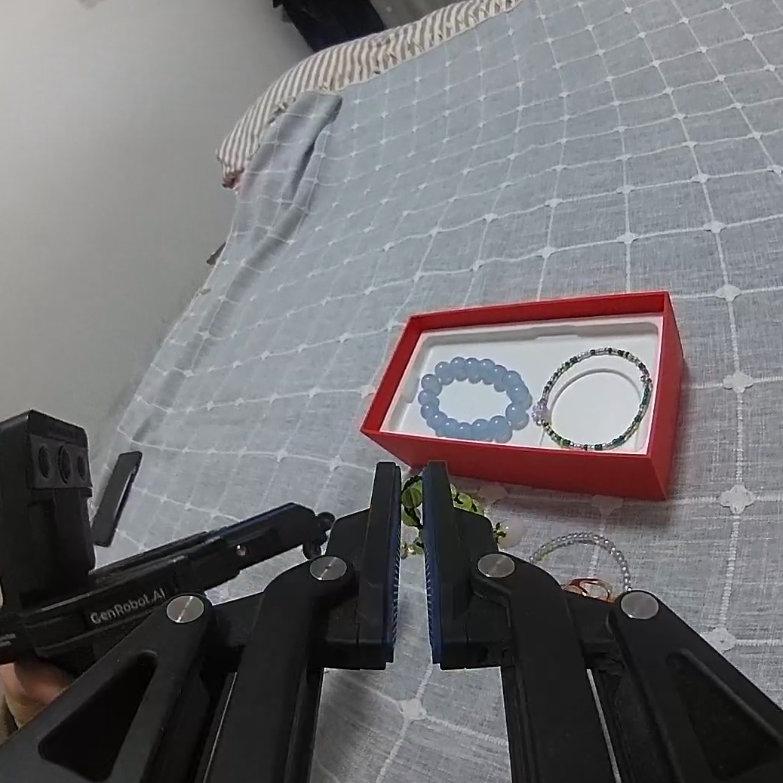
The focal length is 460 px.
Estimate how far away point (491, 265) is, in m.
0.410
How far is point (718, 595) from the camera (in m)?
0.156
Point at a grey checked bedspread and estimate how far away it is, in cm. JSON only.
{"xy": [776, 124], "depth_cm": 30.2}
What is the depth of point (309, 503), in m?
0.352
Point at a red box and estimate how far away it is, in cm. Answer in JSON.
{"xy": [638, 472], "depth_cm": 18.7}
